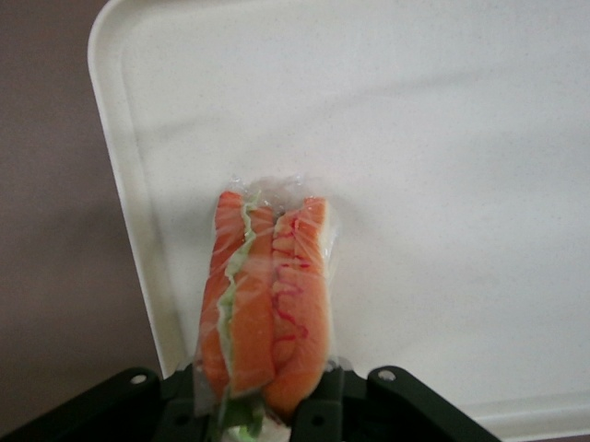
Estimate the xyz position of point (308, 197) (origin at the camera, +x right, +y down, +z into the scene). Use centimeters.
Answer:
(0.5, -1.4, 18.1)

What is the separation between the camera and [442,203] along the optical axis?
0.628 ft

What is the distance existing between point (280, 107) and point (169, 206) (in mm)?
79

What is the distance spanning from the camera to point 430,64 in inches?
6.98

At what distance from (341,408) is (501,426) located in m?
0.182

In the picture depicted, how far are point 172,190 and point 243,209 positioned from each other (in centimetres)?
5.0

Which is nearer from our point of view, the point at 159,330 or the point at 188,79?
the point at 188,79

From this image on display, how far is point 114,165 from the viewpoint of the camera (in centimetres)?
17.9

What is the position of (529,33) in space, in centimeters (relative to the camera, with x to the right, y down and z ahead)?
(11.4, -9.4, 17.5)

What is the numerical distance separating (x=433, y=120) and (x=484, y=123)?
0.026 metres

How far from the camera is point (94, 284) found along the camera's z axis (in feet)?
0.669

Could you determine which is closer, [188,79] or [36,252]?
[188,79]

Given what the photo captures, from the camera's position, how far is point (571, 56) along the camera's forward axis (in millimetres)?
177

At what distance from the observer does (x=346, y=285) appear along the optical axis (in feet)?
0.658

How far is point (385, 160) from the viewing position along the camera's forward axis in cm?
18.7

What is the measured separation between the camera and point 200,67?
0.178 metres
